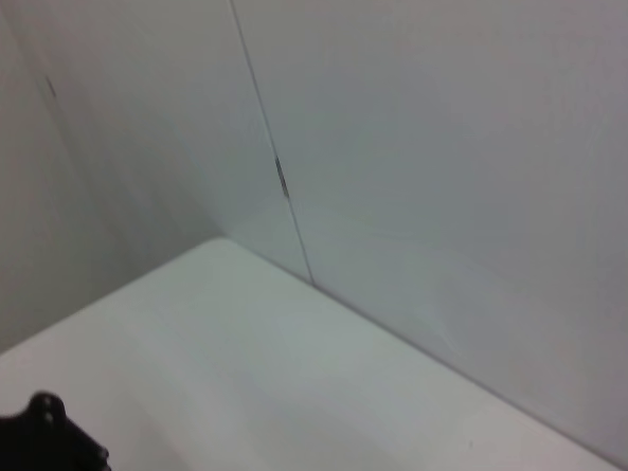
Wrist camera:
Along the camera's viewing axis, the spot at x=230, y=312 is 72cm out.
The direct distance between the spot at x=54, y=60 and the spot at x=569, y=399 works out to 101cm.
The spot at x=464, y=259 has a depth from the camera of 48cm.
The spot at x=147, y=98 and the spot at x=464, y=259 sit about 54cm from each other.
The estimated depth of the spot at x=147, y=98 from the camera is 85cm.
The spot at x=467, y=34 sits 38cm from the camera.
The distance between the lens and the spot at x=569, y=399 is 46cm.
The nearer to the camera, of the spot at x=319, y=223 and the spot at x=54, y=60, is the spot at x=319, y=223.
